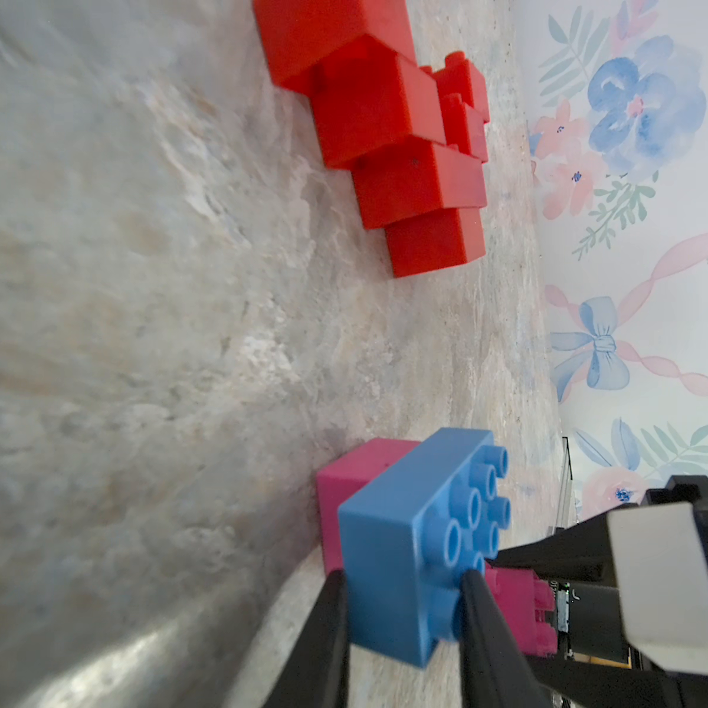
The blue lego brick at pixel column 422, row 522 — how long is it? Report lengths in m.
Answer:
about 0.062 m
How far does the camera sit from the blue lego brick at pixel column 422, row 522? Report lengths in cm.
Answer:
about 8.2 cm
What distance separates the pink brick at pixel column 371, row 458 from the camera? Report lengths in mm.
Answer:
about 120 mm
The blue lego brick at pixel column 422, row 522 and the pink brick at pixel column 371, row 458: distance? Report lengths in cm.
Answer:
about 4.1 cm
